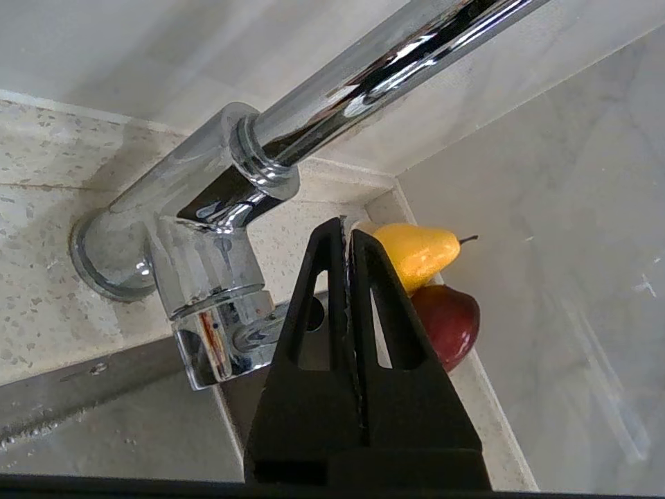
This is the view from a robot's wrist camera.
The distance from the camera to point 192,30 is 189 mm.
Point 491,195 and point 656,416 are 262 mm apart.
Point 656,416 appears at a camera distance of 444 mm.
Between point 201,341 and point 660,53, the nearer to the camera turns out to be point 201,341.
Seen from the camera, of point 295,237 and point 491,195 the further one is point 491,195.
